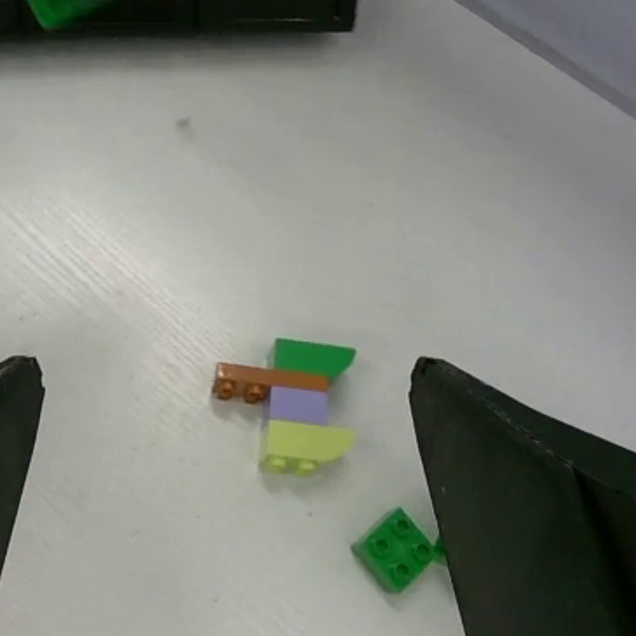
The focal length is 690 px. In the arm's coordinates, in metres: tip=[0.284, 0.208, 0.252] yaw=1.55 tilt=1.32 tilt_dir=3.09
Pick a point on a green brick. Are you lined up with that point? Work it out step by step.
Green brick: pixel (392, 549)
Spot straight below the gripper: (174, 517)
Gap right in the image ≈ 0.115 m
Gap up in the image ≈ -0.018 m
Image right, in the arm's axes = (cos(yaw), sin(yaw)) = (cos(1.55), sin(1.55)) = (0.021, 1.000)
Image up, in the arm's axes = (-sin(yaw), cos(yaw)) = (-1.000, 0.021)
Move = gap right × image right + gap up × image up = 0.115 × (0.021, 1.000) + (-0.018) × (-1.000, 0.021) = (0.020, 0.115) m
Target = tip + move = (0.284, 0.208) + (0.020, 0.115) = (0.304, 0.323) m
Distance to move = √(0.020² + 0.115²) = 0.117 m
Lined up (within 0.02 m)? 0.117 ≥ 0.02, so no
